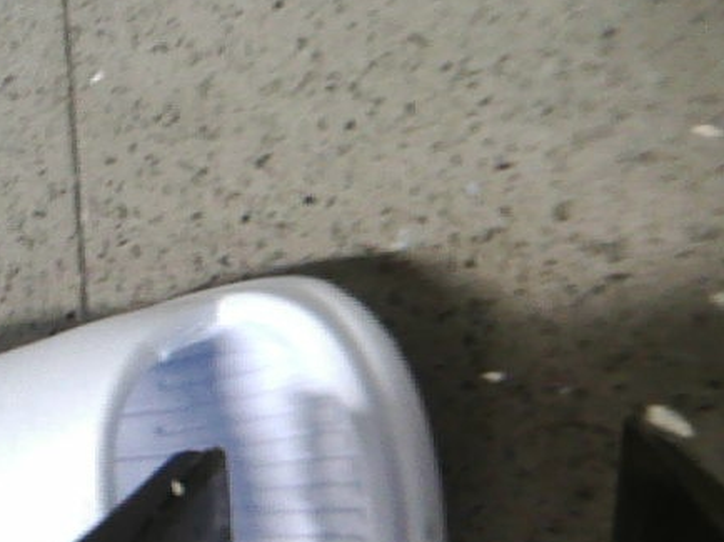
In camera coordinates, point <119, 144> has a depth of 19 centimetres.
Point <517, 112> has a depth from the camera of 15 centimetres.
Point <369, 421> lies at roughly 13 centimetres from the camera.
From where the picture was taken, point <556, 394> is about 15 centimetres away.
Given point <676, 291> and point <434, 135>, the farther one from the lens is point <434, 135>.
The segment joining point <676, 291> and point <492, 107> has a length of 5 centimetres.
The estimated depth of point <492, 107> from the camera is 16 centimetres.
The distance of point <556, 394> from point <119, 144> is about 12 centimetres.
